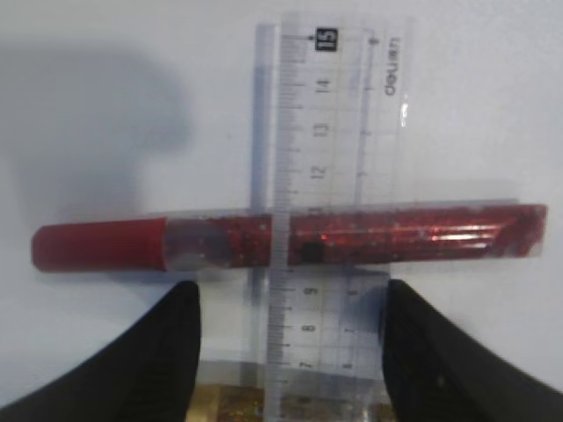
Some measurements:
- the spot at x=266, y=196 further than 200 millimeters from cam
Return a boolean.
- False
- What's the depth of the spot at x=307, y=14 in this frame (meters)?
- Roughly 0.108 meters.
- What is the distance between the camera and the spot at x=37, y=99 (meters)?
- Roughly 0.113 meters.
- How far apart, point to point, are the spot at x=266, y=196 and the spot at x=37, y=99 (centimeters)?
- I'd say 6.4 centimeters.
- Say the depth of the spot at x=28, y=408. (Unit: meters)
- About 0.064 meters from the camera.
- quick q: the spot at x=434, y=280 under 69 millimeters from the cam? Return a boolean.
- False
